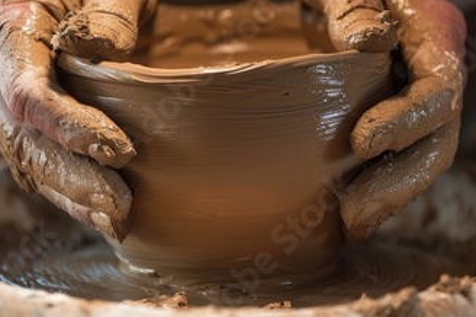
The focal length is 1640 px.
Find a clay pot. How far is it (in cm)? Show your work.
Pixel: (234, 138)
Opposite edges: (211, 7), (269, 275)
Apparent size = √((269 − 211)² + (275 − 7)²) = 274 px
True size ≈ 10.3 cm
Depth = focal length × true size ÷ apparent size = 1640 × 10.3 ÷ 274 = 61.6 cm
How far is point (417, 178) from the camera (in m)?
0.62
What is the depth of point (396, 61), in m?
0.66
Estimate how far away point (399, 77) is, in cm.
65.4
